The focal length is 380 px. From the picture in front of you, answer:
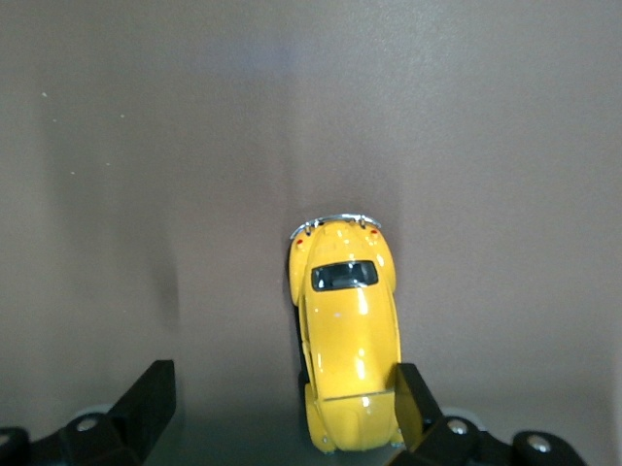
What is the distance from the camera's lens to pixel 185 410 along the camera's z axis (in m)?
0.179

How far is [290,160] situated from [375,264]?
0.198 ft

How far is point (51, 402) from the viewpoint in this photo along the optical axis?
177 mm

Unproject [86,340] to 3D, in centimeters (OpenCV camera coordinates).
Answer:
(-10.7, 5.0, 17.5)

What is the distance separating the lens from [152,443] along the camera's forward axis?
12.8 centimetres

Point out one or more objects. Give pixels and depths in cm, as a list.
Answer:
- car (348, 331): 14.8 cm

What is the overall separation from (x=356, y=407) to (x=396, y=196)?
9.1cm

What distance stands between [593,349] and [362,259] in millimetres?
128

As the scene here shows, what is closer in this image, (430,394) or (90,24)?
(430,394)

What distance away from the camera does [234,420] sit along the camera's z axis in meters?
0.180

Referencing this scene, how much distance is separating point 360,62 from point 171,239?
117 millimetres

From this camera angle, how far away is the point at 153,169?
0.169m

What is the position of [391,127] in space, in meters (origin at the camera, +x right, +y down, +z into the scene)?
(0.035, -0.048, 0.170)

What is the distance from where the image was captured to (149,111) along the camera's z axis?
0.167 meters

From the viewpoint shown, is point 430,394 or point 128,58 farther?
point 128,58

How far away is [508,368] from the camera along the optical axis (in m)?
0.181

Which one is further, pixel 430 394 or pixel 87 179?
pixel 87 179

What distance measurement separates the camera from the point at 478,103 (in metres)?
0.170
